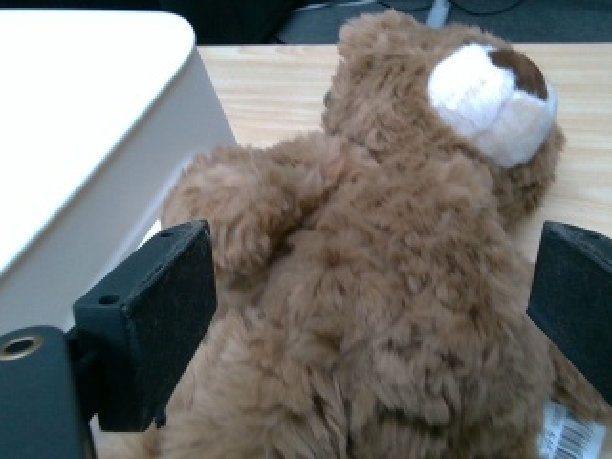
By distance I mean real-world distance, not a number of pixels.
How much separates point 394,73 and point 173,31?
98 millimetres

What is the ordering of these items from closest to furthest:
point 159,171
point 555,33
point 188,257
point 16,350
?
1. point 16,350
2. point 188,257
3. point 159,171
4. point 555,33

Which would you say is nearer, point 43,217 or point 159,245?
point 159,245

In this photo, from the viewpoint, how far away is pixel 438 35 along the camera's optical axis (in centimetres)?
20.2

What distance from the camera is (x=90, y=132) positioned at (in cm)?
14.0

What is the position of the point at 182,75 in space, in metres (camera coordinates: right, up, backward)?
(-0.045, 0.057, -0.157)

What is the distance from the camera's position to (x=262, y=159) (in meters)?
0.15

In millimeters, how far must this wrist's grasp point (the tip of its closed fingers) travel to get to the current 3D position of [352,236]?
23

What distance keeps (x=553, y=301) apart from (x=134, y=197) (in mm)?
130

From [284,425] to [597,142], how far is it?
29.1 cm

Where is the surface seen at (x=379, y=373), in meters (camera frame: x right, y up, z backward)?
(0.021, -0.041, -0.117)

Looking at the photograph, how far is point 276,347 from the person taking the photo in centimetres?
12.3

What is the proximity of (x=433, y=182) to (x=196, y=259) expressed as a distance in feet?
0.33

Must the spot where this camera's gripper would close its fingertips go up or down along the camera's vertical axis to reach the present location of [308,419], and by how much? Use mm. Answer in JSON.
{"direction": "down", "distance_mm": 45}

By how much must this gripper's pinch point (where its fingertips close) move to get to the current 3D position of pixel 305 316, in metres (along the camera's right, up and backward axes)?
(-0.018, -0.019, -0.012)

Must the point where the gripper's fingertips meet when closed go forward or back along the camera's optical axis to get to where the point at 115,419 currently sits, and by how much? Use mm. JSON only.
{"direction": "back", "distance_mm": 42}

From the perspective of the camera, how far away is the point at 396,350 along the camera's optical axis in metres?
0.12

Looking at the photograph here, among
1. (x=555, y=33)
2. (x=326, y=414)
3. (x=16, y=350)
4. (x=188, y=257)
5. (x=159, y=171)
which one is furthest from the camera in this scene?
(x=555, y=33)

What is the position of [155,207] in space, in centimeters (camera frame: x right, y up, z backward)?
(-5.5, 0.8, -15.8)

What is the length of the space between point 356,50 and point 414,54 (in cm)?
3.5

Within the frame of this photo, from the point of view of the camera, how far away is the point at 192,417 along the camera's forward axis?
0.387 feet

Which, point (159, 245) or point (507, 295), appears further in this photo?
point (507, 295)

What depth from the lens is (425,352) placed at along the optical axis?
0.12m

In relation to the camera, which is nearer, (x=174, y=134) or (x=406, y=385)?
(x=406, y=385)

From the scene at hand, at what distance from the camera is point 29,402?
5.3 centimetres

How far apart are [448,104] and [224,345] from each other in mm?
134

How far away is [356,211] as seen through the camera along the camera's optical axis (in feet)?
0.47
